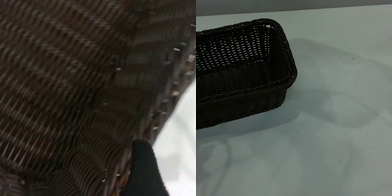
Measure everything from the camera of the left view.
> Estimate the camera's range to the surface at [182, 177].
296mm
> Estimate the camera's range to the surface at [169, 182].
294mm
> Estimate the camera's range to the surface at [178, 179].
295mm
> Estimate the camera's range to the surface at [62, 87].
254mm
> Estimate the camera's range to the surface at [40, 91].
251mm
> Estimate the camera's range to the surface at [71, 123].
254mm
